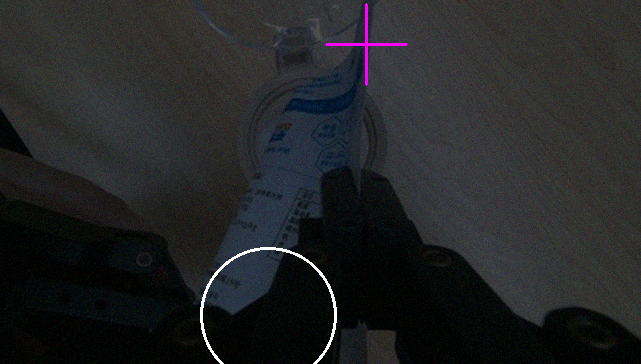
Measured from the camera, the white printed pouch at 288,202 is 14.1cm away.
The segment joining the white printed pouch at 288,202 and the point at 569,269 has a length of 26.6cm.
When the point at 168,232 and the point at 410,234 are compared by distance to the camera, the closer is the point at 410,234.
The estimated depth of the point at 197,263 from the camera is 27.1cm.
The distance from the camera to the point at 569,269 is 29.1cm.
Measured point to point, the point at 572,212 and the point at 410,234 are 28.3cm apart.
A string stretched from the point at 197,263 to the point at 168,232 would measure 3.1cm.
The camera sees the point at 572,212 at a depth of 29.5cm.
